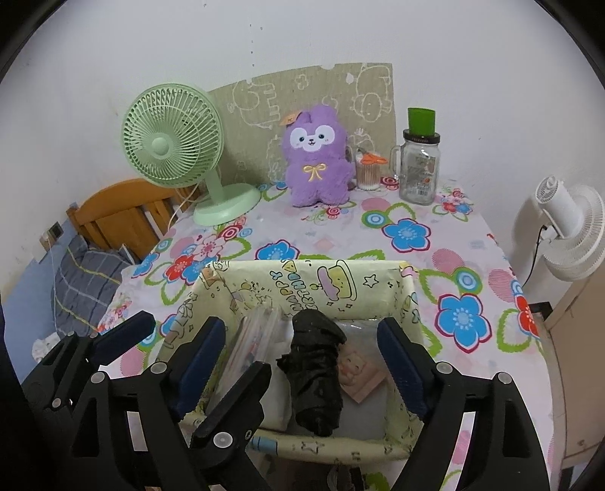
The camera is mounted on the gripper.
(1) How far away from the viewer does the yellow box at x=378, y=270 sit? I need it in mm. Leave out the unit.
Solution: 189
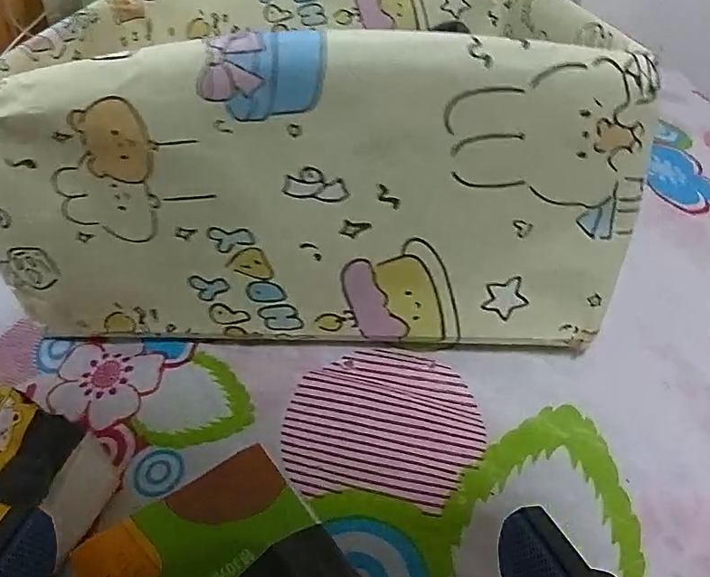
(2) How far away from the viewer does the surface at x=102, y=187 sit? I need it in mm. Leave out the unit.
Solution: 134
